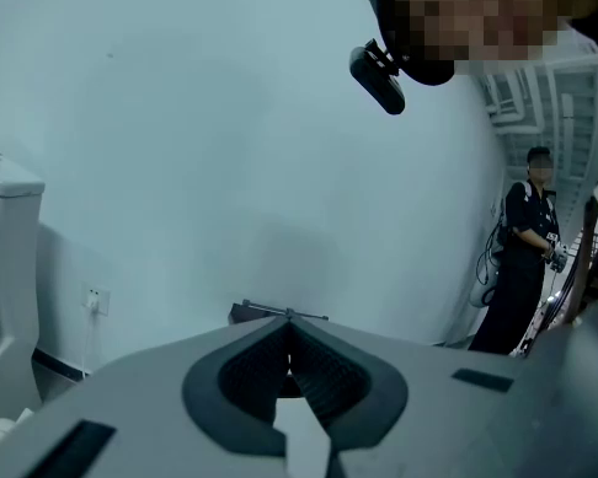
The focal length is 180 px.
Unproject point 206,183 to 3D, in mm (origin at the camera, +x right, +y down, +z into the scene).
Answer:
(-217, -129, 392)

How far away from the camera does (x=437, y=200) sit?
80.1cm

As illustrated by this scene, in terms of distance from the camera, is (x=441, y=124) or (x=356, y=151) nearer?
(x=356, y=151)

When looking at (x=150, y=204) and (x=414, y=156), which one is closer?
(x=150, y=204)

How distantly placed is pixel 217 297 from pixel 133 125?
0.48 metres

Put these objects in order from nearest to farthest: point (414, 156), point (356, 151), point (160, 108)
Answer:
point (160, 108), point (356, 151), point (414, 156)

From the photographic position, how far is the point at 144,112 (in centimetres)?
28.9

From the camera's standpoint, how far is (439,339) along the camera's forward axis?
1.32 meters

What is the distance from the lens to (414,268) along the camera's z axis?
0.82m

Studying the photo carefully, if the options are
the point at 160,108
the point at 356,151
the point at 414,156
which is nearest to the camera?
the point at 160,108

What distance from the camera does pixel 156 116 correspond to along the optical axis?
0.30 meters

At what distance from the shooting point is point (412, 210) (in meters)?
0.72

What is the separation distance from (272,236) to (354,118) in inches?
17.80

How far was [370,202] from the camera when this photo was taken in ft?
2.00

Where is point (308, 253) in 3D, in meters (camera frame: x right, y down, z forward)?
(0.028, 0.044, 0.554)

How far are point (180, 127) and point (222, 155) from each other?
12.1 cm

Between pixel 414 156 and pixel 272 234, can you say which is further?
pixel 414 156

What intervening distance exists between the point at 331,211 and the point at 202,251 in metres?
0.38

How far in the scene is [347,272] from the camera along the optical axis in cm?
63.9

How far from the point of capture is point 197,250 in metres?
0.42

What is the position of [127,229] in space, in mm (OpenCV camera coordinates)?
(-401, -18, 336)

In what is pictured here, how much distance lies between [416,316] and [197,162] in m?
1.27

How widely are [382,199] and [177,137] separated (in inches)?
25.58
